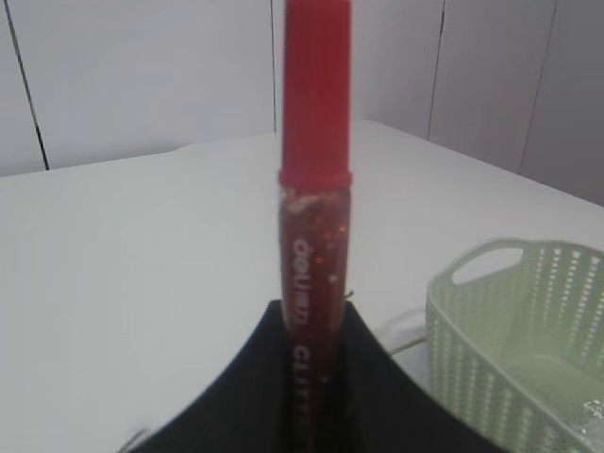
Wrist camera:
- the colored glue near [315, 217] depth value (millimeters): 81
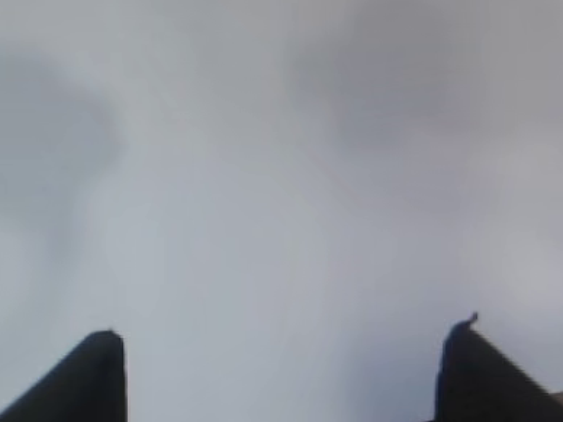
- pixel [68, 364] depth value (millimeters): 104
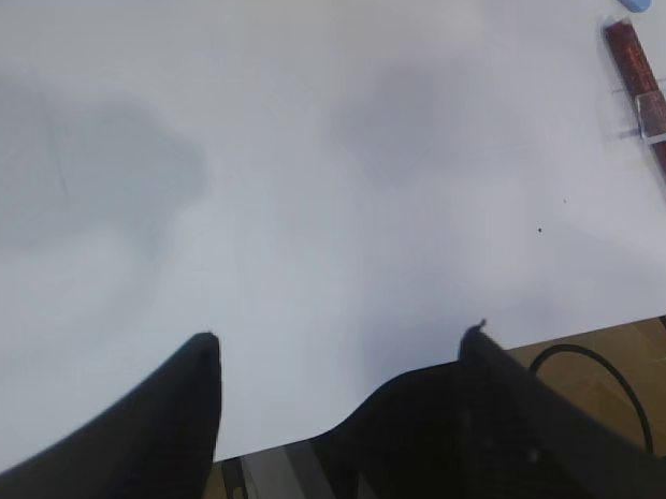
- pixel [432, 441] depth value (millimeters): 331
